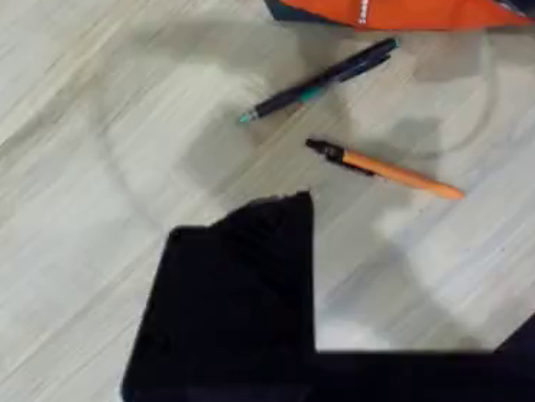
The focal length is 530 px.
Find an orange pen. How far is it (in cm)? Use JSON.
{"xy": [343, 156], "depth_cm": 43.8}
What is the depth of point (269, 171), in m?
0.441
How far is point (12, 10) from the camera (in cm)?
40.1
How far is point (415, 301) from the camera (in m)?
0.472
